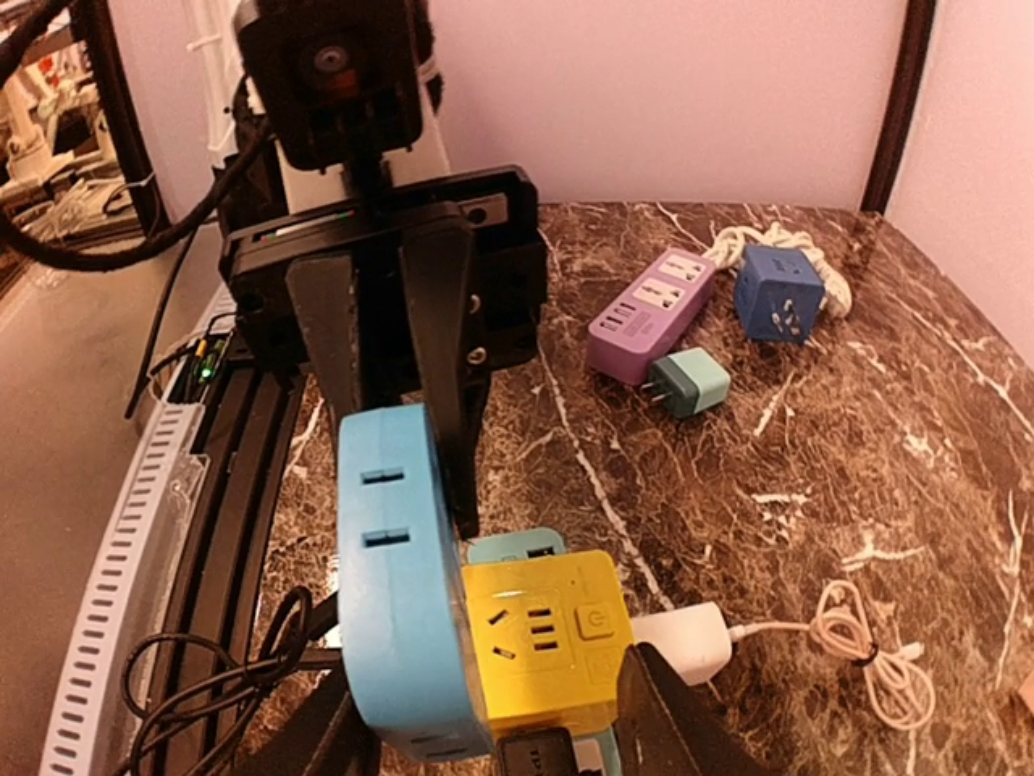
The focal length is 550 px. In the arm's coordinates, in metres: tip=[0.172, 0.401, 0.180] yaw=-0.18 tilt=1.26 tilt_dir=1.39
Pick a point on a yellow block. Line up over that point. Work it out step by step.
Yellow block: pixel (551, 626)
Where the gripper would land: (507, 751)
Error right in the image ≈ 0.015 m
Error up in the image ≈ 0.042 m
Image right, in the arm's axes = (cos(yaw), sin(yaw)) = (cos(-0.18), sin(-0.18)) = (0.984, -0.179)
Image up, in the arm's axes = (-sin(yaw), cos(yaw)) = (0.179, 0.984)
Move = error right × image right + error up × image up = 0.015 × (0.984, -0.179) + 0.042 × (0.179, 0.984) = (0.022, 0.039) m
New position = tip + move = (0.172, 0.401) + (0.022, 0.039) = (0.194, 0.440) m
Length of the move = √(0.022² + 0.039²) = 0.045 m
Lined up already (within 0.02 m)? 0.045 ≥ 0.02, so no
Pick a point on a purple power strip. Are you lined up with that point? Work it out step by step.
Purple power strip: pixel (640, 324)
Where the gripper would land: (507, 751)
Error right in the image ≈ 0.098 m
Error up in the image ≈ 0.289 m
Image right, in the arm's axes = (cos(yaw), sin(yaw)) = (cos(-0.18), sin(-0.18)) = (0.984, -0.179)
Image up, in the arm's axes = (-sin(yaw), cos(yaw)) = (0.179, 0.984)
Move = error right × image right + error up × image up = 0.098 × (0.984, -0.179) + 0.289 × (0.179, 0.984) = (0.148, 0.267) m
New position = tip + move = (0.172, 0.401) + (0.148, 0.267) = (0.320, 0.668) m
Length of the move = √(0.148² + 0.267²) = 0.305 m
Lined up (within 0.02 m)? 0.305 ≥ 0.02, so no
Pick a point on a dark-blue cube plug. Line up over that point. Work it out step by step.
Dark-blue cube plug: pixel (781, 290)
Where the gripper would land: (507, 751)
Error right in the image ≈ 0.216 m
Error up in the image ≈ 0.309 m
Image right, in the arm's axes = (cos(yaw), sin(yaw)) = (cos(-0.18), sin(-0.18)) = (0.984, -0.179)
Image up, in the arm's axes = (-sin(yaw), cos(yaw)) = (0.179, 0.984)
Move = error right × image right + error up × image up = 0.216 × (0.984, -0.179) + 0.309 × (0.179, 0.984) = (0.268, 0.265) m
New position = tip + move = (0.172, 0.401) + (0.268, 0.265) = (0.440, 0.666) m
Length of the move = √(0.268² + 0.265²) = 0.377 m
Lined up already (within 0.02 m)? 0.377 ≥ 0.02, so no
